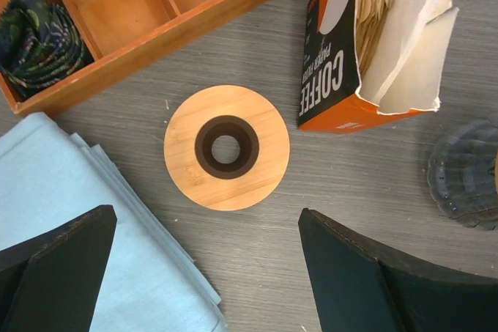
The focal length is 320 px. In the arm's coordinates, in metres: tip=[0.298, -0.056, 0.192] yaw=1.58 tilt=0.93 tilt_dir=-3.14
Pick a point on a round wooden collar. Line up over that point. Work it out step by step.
Round wooden collar: at (226, 110)
Spot straight below the gripper: (205, 206)
Offset right in the image ≈ 0.021 m
Offset up in the image ≈ 0.091 m
Image right, in the arm's axes = (cos(yaw), sin(yaw)) = (cos(1.58), sin(1.58)) = (-0.009, 1.000)
Image up, in the arm's axes = (-sin(yaw), cos(yaw)) = (-1.000, -0.009)
Move = offset right × image right + offset up × image up = 0.021 × (-0.009, 1.000) + 0.091 × (-1.000, -0.009) = (-0.091, 0.020) m
Goal = tip + move = (0.298, -0.056) + (-0.091, 0.020) = (0.207, -0.036) m
Length of the move = √((-0.091)² + 0.020²) = 0.093 m
Lined up already (within 0.02 m)? 0.093 ≥ 0.02, so no
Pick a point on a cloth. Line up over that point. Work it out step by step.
Cloth: at (36, 53)
Spot straight below the gripper: (205, 206)
Offset right in the image ≈ -0.143 m
Offset up in the image ≈ 0.128 m
Image right, in the arm's axes = (cos(yaw), sin(yaw)) = (cos(1.58), sin(1.58)) = (-0.009, 1.000)
Image up, in the arm's axes = (-sin(yaw), cos(yaw)) = (-1.000, -0.009)
Move = offset right × image right + offset up × image up = -0.143 × (-0.009, 1.000) + 0.128 × (-1.000, -0.009) = (-0.127, -0.144) m
Goal = tip + move = (0.298, -0.056) + (-0.127, -0.144) = (0.171, -0.200) m
Length of the move = √((-0.127)² + (-0.144)²) = 0.192 m
Lined up already (within 0.02 m)? 0.192 ≥ 0.02, so no
